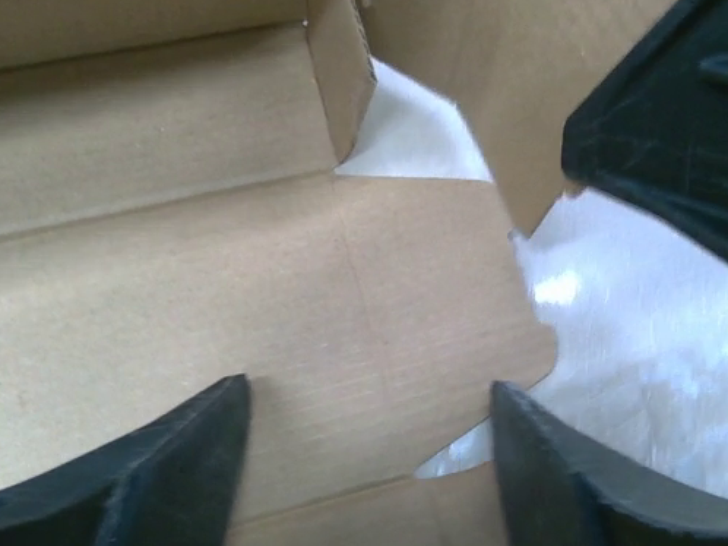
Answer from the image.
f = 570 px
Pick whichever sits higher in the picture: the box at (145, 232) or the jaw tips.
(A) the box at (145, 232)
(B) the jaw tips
(A) the box at (145, 232)

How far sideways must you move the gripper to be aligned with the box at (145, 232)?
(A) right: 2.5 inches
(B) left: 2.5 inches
(B) left: 2.5 inches

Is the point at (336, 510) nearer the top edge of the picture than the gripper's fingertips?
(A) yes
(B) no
(B) no

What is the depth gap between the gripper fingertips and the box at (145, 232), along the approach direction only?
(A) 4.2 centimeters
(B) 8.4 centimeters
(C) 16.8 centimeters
(A) 4.2 centimeters

